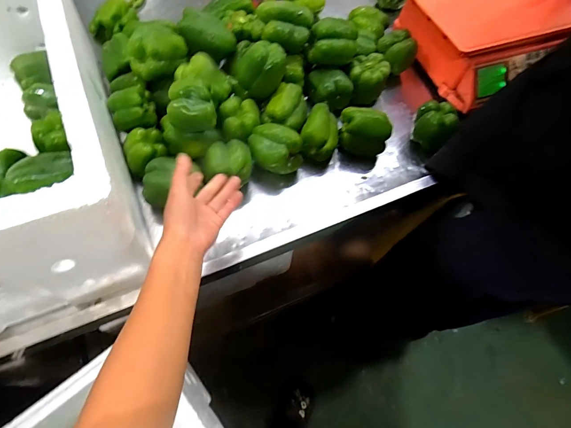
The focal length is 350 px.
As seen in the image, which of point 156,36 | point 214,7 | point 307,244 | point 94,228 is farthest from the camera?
point 307,244

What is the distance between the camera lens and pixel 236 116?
0.60 metres

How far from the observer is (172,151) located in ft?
1.92

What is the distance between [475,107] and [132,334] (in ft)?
2.31

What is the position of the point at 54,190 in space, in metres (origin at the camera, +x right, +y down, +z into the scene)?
(-0.213, -0.022, 0.304)

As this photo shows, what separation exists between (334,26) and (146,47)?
1.097 feet

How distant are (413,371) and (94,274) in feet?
3.86

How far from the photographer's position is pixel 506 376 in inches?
48.86

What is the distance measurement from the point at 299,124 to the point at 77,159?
39.8 cm

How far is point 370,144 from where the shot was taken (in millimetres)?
628

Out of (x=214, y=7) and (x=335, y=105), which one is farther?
(x=214, y=7)

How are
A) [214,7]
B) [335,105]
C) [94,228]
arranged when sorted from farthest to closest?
[214,7]
[335,105]
[94,228]

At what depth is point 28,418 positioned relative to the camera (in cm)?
41.9

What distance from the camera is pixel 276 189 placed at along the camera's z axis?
0.66 meters

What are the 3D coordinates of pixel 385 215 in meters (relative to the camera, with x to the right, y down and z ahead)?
(0.298, 0.006, 1.097)

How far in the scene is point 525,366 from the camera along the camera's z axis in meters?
1.24

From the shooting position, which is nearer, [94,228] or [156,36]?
[94,228]

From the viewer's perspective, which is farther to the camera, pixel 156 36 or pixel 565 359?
pixel 565 359

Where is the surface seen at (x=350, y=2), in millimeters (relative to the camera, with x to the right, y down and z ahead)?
(198, -664, 1126)

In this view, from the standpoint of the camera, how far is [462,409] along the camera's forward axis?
1231 millimetres

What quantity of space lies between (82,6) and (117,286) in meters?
0.81

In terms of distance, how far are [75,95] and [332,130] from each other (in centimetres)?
41.1

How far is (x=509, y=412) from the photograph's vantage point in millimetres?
1218
